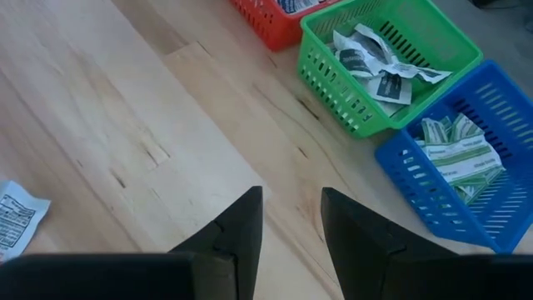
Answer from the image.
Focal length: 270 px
Swinging the camera to the right, is the blue bin @ x=454, y=154 lost from view later or earlier than the middle of the current shot? Answer: later
Of the two sideways gaps around the blue bin @ x=454, y=154, is the gap to the left border the larger one? Answer: yes
To set a sponge in the opposite half of the image from the part of the green bin @ x=376, y=62, should the robot put it in the right or left half? Answer: left
